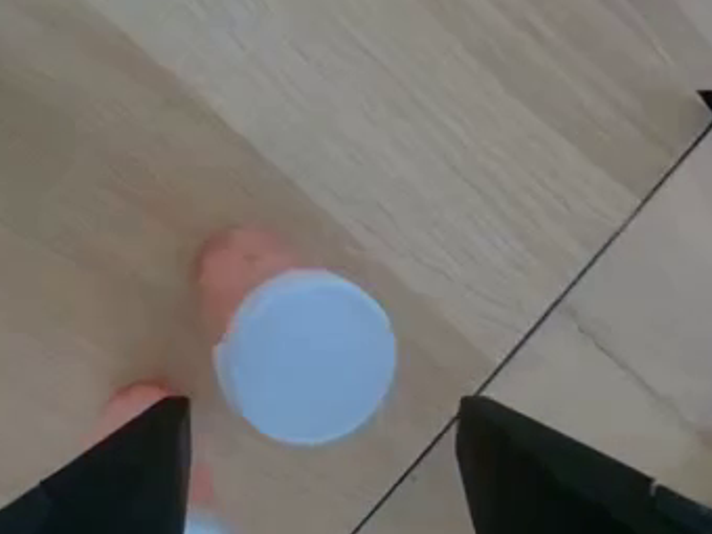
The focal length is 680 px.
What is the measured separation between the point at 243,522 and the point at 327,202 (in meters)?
0.086

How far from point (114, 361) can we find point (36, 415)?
2.2cm

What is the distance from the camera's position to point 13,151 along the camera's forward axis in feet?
0.444

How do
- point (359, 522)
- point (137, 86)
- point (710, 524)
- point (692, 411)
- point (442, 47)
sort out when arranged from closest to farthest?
point (710, 524) < point (137, 86) < point (442, 47) < point (359, 522) < point (692, 411)

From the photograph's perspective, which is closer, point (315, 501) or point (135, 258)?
point (135, 258)

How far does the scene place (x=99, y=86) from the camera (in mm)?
138

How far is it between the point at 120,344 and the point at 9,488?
4.5 centimetres

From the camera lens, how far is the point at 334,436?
104 millimetres

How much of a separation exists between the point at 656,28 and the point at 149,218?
17.6 cm

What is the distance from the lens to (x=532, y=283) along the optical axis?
0.183 meters

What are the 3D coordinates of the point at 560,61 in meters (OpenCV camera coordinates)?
(0.048, -0.049, 0.172)

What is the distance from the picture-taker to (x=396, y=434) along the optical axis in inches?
7.10

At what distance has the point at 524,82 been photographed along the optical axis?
17.0cm

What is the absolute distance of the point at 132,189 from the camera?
145 millimetres

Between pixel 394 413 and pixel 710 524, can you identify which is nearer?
pixel 710 524

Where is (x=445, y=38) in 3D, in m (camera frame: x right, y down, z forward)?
(0.020, -0.052, 0.161)

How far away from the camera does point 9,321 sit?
14.2 cm

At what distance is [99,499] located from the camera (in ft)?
0.210

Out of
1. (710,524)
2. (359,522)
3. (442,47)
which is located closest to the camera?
(710,524)

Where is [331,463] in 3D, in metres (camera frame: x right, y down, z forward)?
(-0.007, 0.052, 0.176)

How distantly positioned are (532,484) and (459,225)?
92mm

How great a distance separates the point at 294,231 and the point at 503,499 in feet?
0.269

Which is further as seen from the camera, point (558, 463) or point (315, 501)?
point (315, 501)
